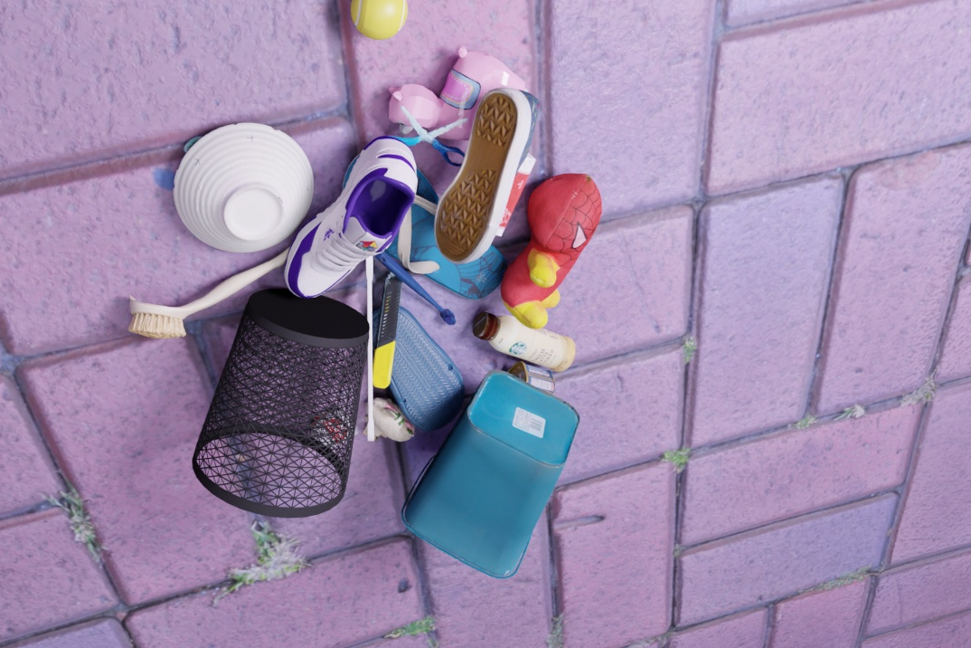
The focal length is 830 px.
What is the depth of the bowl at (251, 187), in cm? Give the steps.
Opposite edges: (172, 190), (313, 190)
Real span across the view ~ 17.4 cm
Span in the image = 313 - 172 = 141 px
Distance = focal length * real span / span in the image = 830 * 17.4 / 141 = 102.4 cm
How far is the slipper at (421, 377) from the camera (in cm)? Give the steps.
Opposite edges: (400, 308), (436, 430)
Real span across the view ~ 18.7 cm
Span in the image = sqrt((436 - 400)**2 + (430 - 308)**2) = 127 px
Distance = focal length * real span / span in the image = 830 * 18.7 / 127 = 122.2 cm
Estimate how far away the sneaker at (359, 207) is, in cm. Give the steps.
Opposite edges: (411, 148), (297, 296)
Real span across the view ~ 23.0 cm
Span in the image = sqrt((411 - 297)**2 + (296 - 148)**2) = 187 px
Distance = focal length * real span / span in the image = 830 * 23.0 / 187 = 102.1 cm
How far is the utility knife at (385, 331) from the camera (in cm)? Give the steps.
Opposite edges: (393, 274), (379, 391)
Real span across the view ~ 16.6 cm
Span in the image = sqrt((393 - 379)**2 + (391 - 274)**2) = 118 px
Distance = focal length * real span / span in the image = 830 * 16.6 / 118 = 116.8 cm
